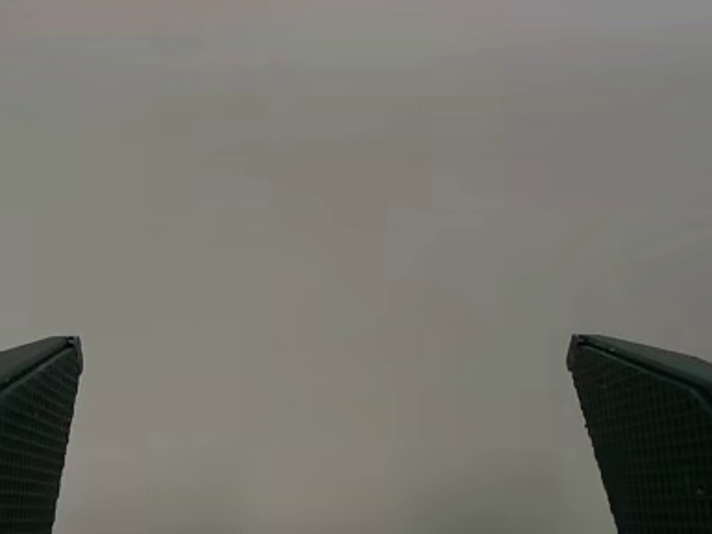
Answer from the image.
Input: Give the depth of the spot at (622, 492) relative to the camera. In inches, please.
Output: 3.6
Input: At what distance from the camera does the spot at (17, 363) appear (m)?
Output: 0.081
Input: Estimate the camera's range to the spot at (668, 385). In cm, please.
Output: 8.3
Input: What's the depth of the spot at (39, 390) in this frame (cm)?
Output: 8.1
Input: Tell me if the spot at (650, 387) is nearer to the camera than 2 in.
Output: no
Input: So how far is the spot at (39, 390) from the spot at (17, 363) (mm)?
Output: 4
